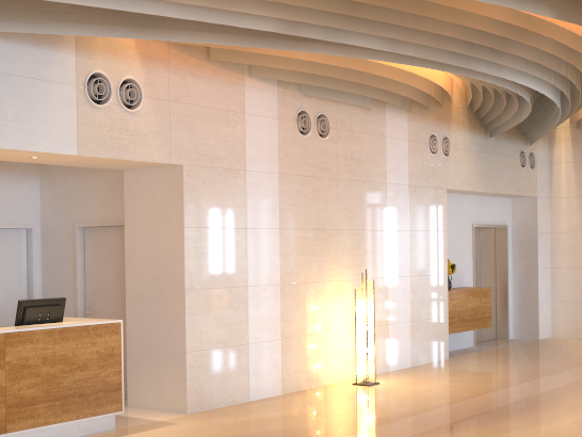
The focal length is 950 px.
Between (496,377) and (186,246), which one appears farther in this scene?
(496,377)

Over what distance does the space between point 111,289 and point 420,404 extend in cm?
376

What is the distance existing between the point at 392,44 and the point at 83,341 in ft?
13.0

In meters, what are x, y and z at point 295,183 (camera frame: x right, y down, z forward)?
(0.06, -0.41, 11.39)

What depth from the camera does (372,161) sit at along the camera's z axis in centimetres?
1278

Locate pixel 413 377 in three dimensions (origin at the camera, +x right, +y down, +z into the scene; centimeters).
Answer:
(160, 209, 1232)

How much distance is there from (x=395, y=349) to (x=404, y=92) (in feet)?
11.6

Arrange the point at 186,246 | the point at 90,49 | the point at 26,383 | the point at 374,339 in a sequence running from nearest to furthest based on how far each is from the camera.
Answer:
the point at 26,383, the point at 90,49, the point at 186,246, the point at 374,339

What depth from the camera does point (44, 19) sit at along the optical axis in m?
7.75

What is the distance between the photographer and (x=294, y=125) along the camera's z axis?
11.4 metres

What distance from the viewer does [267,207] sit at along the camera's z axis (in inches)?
430

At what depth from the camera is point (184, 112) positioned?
990 cm

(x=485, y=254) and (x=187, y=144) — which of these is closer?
(x=187, y=144)

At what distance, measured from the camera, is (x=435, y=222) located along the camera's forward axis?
14.1 meters

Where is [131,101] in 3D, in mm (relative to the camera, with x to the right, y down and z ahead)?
(-1589, -1161, 9493)

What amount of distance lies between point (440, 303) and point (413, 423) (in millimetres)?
5278

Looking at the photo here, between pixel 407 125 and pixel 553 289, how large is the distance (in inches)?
229

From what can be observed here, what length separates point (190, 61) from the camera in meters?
9.99

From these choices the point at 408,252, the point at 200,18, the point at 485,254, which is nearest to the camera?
the point at 200,18

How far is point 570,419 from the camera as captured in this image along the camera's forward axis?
30.1ft

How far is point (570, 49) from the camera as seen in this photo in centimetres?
1069

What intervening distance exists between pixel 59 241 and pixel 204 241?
7.41 feet

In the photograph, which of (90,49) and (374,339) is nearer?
(90,49)
